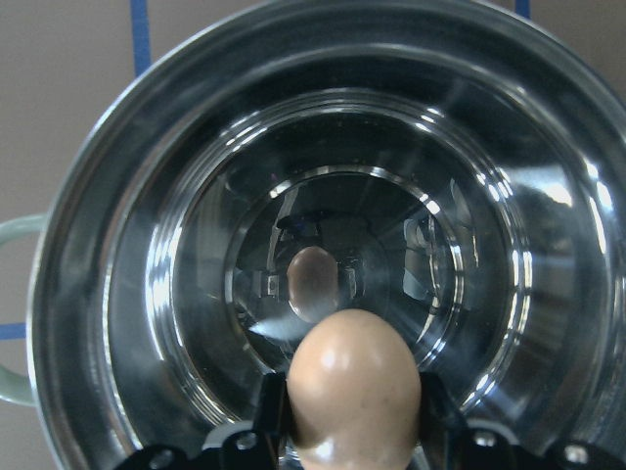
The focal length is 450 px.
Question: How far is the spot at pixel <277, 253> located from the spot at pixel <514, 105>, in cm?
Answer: Best guess: 14.3 cm.

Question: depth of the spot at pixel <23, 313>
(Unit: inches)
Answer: Roughly 11.3 in.

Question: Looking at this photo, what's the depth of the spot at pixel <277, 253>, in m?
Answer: It's about 0.260 m away.

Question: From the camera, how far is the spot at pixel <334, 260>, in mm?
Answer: 259 mm, roughly.

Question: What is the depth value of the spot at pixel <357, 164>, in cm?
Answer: About 24.9 cm.

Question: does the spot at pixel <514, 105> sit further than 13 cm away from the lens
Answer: Yep.

